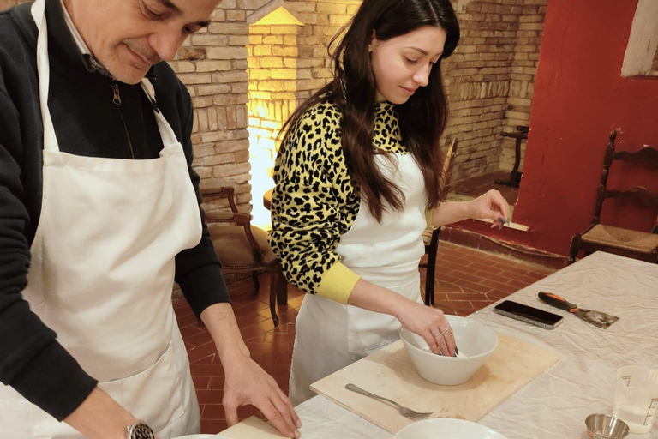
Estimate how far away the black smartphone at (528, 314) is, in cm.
160.4
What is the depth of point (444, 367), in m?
1.219
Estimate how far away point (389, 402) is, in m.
1.105
